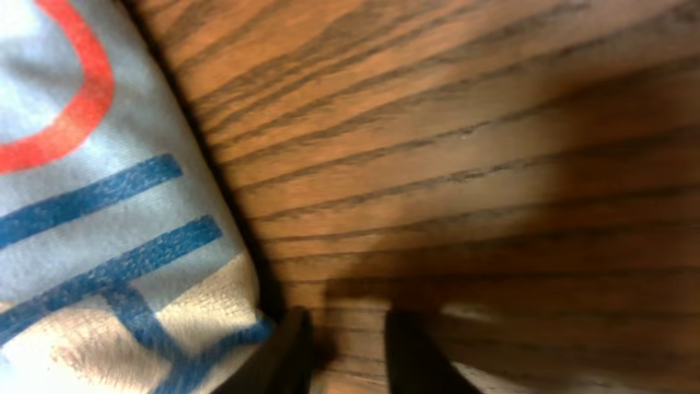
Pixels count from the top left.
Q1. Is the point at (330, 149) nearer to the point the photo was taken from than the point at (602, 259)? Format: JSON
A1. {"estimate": false}

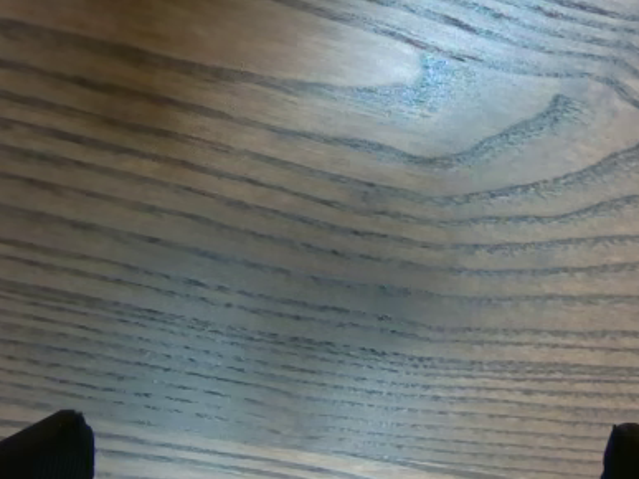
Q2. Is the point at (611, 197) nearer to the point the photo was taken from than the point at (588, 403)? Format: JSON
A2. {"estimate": true}

